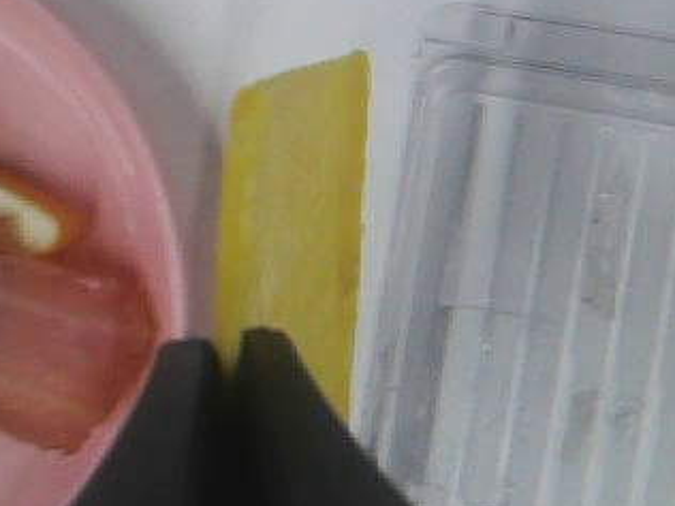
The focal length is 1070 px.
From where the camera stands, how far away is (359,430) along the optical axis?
1.020 ft

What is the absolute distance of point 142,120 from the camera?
0.30 metres

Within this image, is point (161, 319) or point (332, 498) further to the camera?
point (161, 319)

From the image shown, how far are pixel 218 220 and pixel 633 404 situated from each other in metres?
0.12

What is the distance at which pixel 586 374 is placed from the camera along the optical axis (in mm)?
303

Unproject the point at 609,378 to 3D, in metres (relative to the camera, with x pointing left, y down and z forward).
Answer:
(-0.071, 0.033, 0.302)

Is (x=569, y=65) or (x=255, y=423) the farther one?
(x=569, y=65)

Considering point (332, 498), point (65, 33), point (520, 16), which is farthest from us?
point (520, 16)

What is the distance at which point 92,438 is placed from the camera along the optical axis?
31.0cm

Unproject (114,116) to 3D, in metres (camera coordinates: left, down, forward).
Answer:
(0.061, -0.037, 0.285)

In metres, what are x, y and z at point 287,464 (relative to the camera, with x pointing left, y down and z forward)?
(0.004, 0.017, 0.090)

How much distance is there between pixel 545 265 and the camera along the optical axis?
30.0 cm

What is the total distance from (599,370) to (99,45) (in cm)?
16.5

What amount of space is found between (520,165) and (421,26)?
0.05 metres

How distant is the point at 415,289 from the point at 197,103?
0.264 feet

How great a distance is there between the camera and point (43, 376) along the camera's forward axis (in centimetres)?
28.5

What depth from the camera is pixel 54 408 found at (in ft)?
0.94

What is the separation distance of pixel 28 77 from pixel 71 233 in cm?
4.7

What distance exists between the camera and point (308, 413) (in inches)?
3.91

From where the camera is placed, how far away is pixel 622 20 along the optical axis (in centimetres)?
29.1

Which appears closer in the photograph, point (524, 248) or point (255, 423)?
point (255, 423)

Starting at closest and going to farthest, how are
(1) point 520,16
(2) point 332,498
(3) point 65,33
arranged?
(2) point 332,498
(3) point 65,33
(1) point 520,16

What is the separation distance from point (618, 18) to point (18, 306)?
0.582 feet
